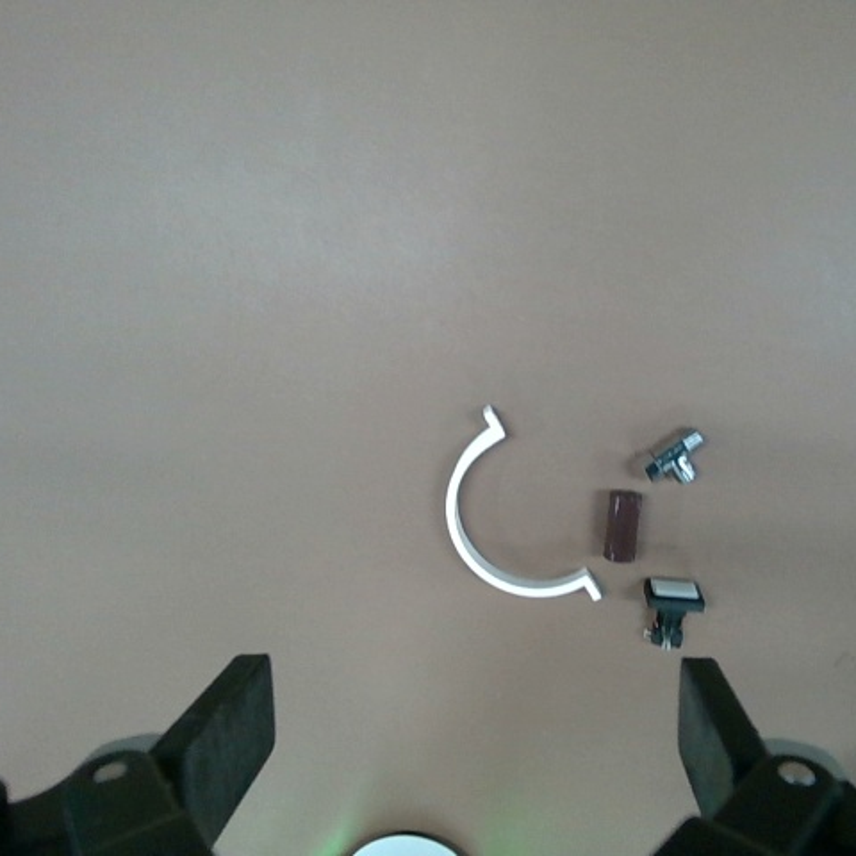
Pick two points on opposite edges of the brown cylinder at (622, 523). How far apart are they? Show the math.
Actual size ≈ 6.4 cm
Edge pixels: (618, 562), (626, 491)
Size in pixels = √((626 − 618)² + (562 − 491)²) = 71 px
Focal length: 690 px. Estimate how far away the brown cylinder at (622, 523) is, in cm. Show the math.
Distance from the camera = focal length × actual size / size in pixels = 690 × 6.4 / 71 = 62.2 cm
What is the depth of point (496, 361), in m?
0.614
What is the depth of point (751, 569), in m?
0.642
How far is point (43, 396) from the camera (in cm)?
62.5
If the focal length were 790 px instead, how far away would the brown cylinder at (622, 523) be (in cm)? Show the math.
Distance from the camera = focal length × actual size / size in pixels = 790 × 6.4 / 71 = 71.2 cm
